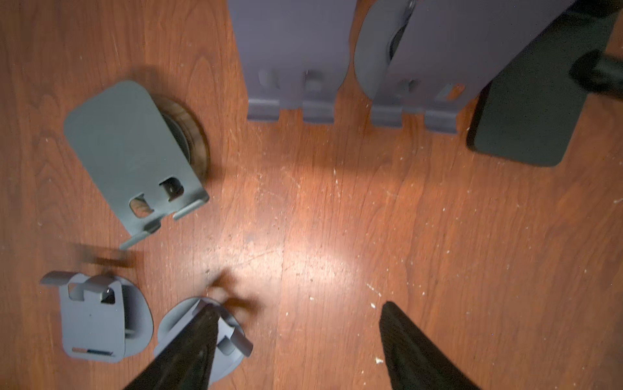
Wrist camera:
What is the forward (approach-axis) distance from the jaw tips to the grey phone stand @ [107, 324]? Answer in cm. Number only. 6.1
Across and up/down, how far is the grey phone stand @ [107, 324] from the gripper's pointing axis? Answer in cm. 17.3 left / 9.8 down
